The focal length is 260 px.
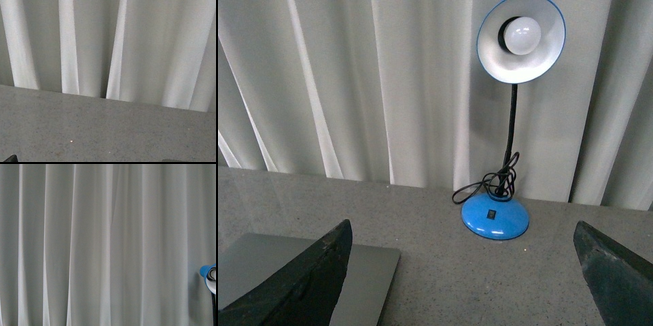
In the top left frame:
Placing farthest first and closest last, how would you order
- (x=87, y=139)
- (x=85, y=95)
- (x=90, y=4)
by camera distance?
(x=85, y=95), (x=90, y=4), (x=87, y=139)

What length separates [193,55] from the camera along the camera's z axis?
2.066 feet

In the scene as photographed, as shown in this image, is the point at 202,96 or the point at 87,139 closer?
the point at 87,139

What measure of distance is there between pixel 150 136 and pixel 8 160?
0.520 metres

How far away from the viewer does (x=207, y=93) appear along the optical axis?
68.0cm

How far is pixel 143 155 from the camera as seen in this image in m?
0.522

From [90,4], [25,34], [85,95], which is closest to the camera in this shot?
[90,4]

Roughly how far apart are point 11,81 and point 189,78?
20.40 inches

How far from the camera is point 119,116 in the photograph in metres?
0.654

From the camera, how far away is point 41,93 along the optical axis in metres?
0.751

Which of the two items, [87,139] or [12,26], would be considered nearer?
[87,139]

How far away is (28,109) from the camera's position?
25.97 inches

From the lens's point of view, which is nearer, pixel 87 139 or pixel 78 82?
pixel 87 139

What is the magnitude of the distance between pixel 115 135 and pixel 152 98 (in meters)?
0.205

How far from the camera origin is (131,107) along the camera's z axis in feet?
2.293

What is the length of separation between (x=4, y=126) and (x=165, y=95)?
0.426 meters

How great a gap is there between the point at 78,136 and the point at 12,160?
19.24 inches

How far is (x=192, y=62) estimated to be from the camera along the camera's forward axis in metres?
0.639

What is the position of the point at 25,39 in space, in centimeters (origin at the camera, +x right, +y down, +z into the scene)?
(-21.7, -10.8, 68.4)

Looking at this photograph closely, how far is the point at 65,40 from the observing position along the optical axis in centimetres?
66.5

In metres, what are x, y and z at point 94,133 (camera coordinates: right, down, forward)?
(-0.031, 0.121, 0.581)

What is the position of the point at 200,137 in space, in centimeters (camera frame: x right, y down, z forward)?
(21.3, 13.1, 59.0)

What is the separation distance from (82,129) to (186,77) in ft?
0.963
